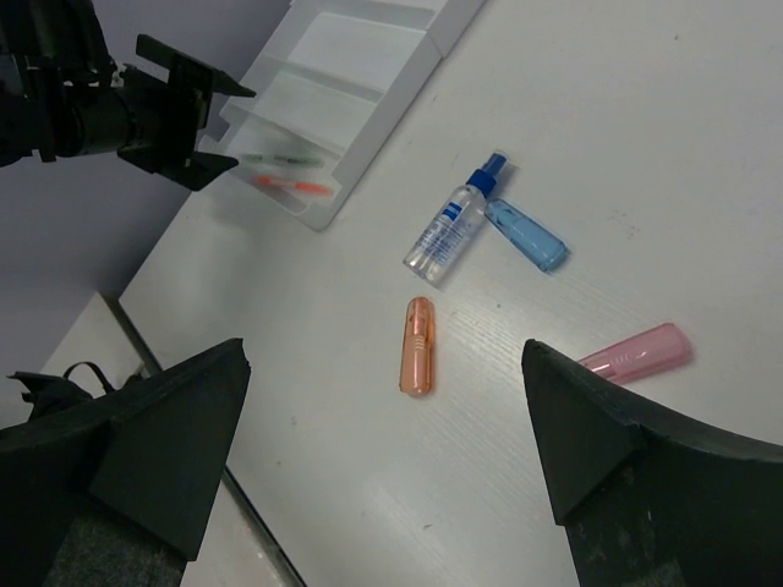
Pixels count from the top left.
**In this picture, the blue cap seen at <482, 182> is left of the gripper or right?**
It's right for the blue cap seen at <482, 182>.

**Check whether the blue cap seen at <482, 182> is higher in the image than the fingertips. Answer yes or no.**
Yes.

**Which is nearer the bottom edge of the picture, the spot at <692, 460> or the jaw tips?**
The spot at <692, 460> is closer to the bottom edge than the jaw tips.

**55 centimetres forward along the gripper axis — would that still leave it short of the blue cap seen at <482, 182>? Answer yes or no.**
no

